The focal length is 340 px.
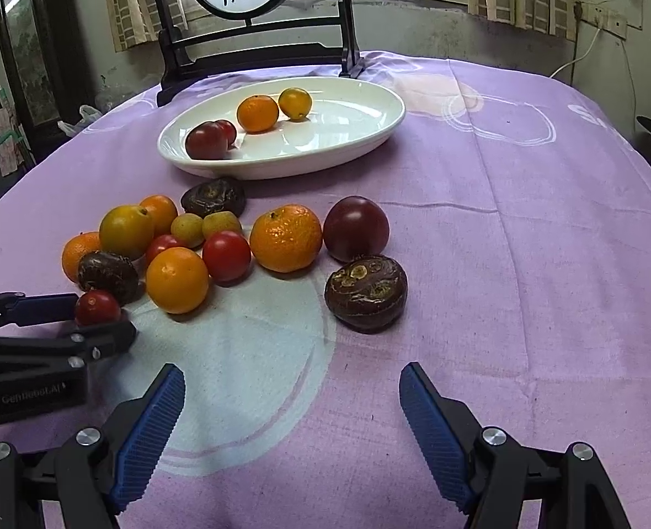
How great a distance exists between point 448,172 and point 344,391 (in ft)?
0.687

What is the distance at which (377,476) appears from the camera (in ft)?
0.387

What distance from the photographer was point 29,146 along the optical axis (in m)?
1.286

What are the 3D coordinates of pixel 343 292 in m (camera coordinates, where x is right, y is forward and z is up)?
(0.009, 0.165, -0.014)

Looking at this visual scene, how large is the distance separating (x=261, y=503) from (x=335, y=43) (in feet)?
4.023

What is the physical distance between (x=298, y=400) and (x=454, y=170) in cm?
22.9

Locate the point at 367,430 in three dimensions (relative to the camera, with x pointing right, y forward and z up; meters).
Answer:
(0.019, 0.134, -0.071)

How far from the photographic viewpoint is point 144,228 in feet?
0.635

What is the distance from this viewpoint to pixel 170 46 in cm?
50.1

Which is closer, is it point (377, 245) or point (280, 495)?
point (280, 495)

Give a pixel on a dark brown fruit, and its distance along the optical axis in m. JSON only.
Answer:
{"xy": [366, 292], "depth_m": 0.161}

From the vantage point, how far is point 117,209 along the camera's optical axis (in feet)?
0.628

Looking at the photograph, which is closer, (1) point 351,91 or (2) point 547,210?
(2) point 547,210

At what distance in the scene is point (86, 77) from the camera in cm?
115.9

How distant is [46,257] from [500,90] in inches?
23.93

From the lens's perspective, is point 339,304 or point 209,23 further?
point 209,23

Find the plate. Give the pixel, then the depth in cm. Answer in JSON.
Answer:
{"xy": [347, 145], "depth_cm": 24.1}

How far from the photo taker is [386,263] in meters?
0.173

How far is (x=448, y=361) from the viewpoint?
0.154 m
